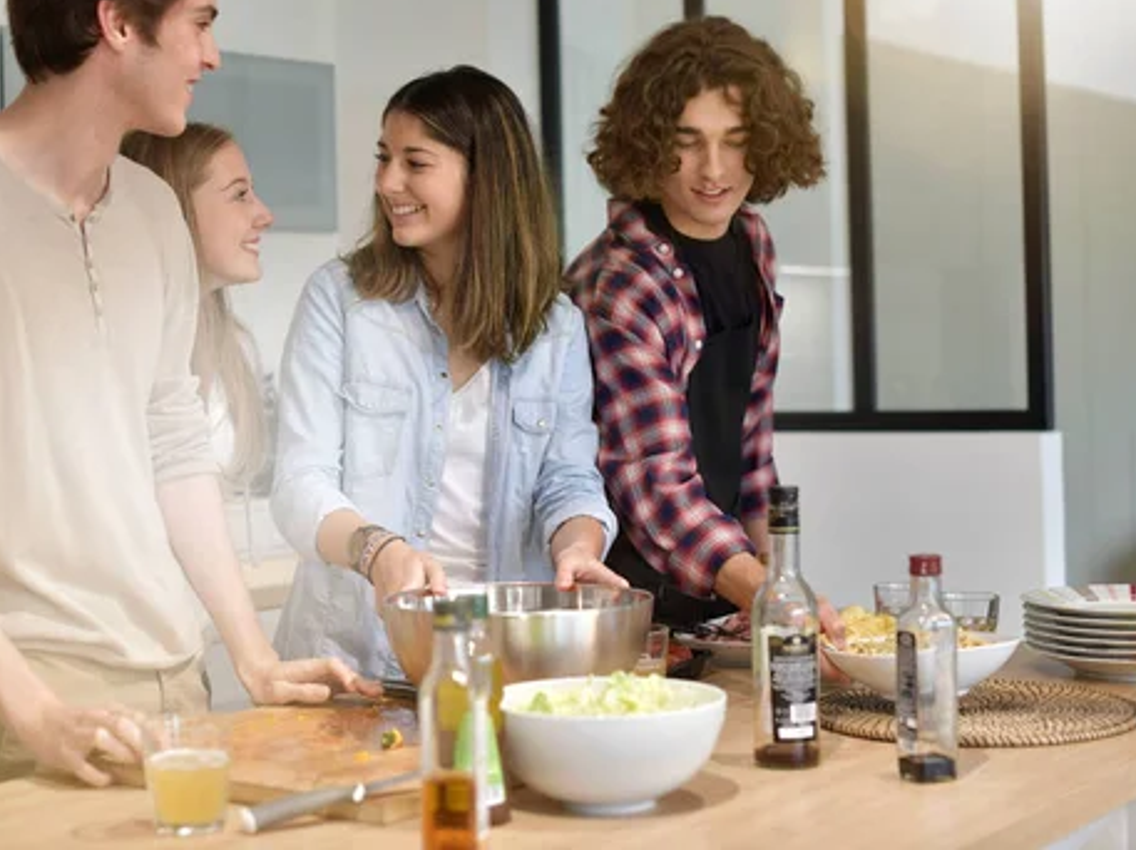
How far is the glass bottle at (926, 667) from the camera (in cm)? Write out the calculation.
Edges: (925, 552), (925, 782)
Physical span parallel to the image plane ≈ 22.4 cm
Span in pixels = 782 - 552 = 230 px
Focal length ≈ 1980 px
Depth = focal length × physical span / span in pixels = 1980 × 22.4 / 230 = 192.8 cm
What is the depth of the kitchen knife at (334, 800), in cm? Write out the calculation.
Edges: (234, 822), (420, 778)
Physical span parallel to the image plane ≈ 16.6 cm
Span in pixels = √((420 - 234)² + (822 - 778)²) = 191 px
Depth = focal length × physical span / span in pixels = 1980 × 16.6 / 191 = 172.1 cm
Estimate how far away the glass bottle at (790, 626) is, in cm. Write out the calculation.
Edges: (786, 486), (785, 767)
Physical span parallel to the image plane ≈ 27.6 cm
Span in pixels = √((786 - 785)² + (767 - 486)²) = 281 px
Depth = focal length × physical span / span in pixels = 1980 × 27.6 / 281 = 194.5 cm
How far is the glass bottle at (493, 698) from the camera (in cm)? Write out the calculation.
Edges: (479, 583), (501, 824)
Physical span parallel to the image plane ≈ 21.0 cm
Span in pixels = √((501 - 479)² + (824 - 583)²) = 242 px
Depth = focal length × physical span / span in pixels = 1980 × 21.0 / 242 = 171.8 cm
